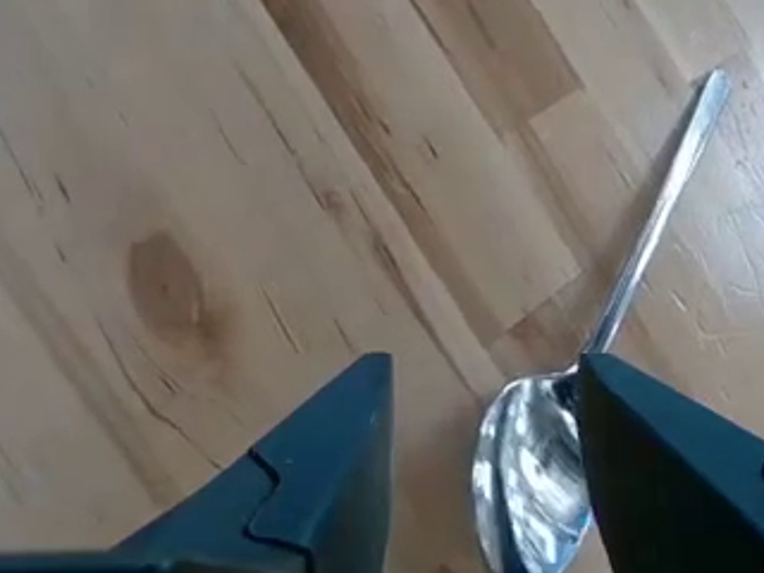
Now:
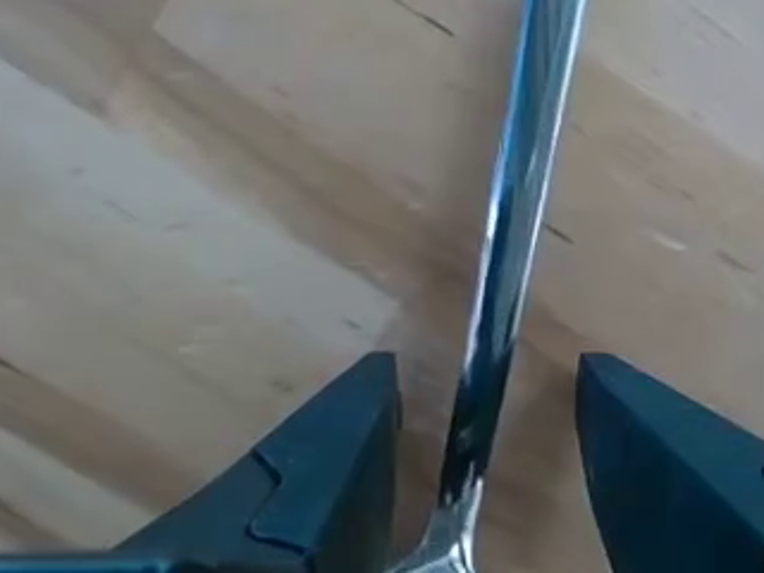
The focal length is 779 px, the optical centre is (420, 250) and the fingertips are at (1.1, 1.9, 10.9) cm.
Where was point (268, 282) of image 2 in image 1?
[538, 235]
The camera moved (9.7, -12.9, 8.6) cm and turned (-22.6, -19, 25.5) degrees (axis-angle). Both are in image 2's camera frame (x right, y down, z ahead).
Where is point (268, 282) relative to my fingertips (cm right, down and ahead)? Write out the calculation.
Match in image 1: (538, 235)
Lens distortion: small
With the camera's turn undone = (538, 235) rotated by (22.6, 19, -25.5) degrees = (750, -237)
Shift in y = -237 − 282 = -519 px
Pixels from centre = -237 − 250 = -487 px
Depth = (focal length × move down − pixels from centre × move ahead) ÷ shift = (779 × (-12.9) − (-487) × 8.6) ÷ (-519) = (-10049.1 − (-4188.2)) ÷ (-519) = -5860.9 ÷ (-519) = 11.3 cm
Right of the camera = (x − centre x) × depth ÷ focal length = (268 − 420) × 11.3 ÷ 779 = -2.2 cm
Down from the camera = (y − centre y) × depth ÷ focal length = (282 − 250) × 11.3 ÷ 779 = 0.5 cm
From the fingertips = (right, down, depth) − fingertips = (-2.2, 0.5, 11.3) − (1.1, 1.9, 10.9) = (-3.3, -1.4, 0.4) cm
Is that point where the fingertips would close? maybe
